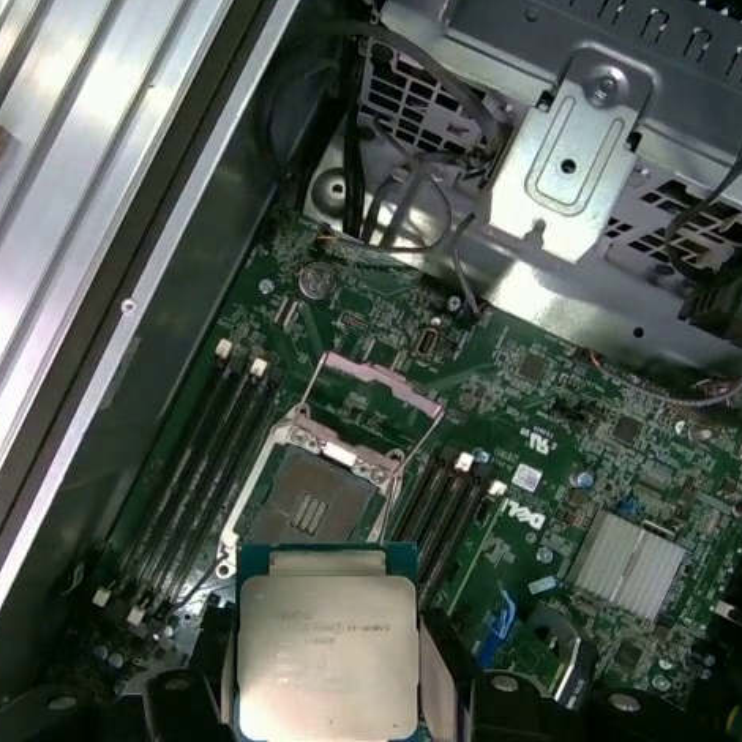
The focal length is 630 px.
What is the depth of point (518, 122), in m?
0.264
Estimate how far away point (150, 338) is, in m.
0.252
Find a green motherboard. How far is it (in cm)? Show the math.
Pixel: (501, 453)
Endpoints: (164, 423), (702, 674)
Span in the image = √((702 - 164)² + (674 - 423)²) = 594 px
Real span ≈ 31.0 cm
Distance from the camera = focal length × real span / span in the image = 630 × 31.0 / 594 = 32.9 cm
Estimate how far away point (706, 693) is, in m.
0.314
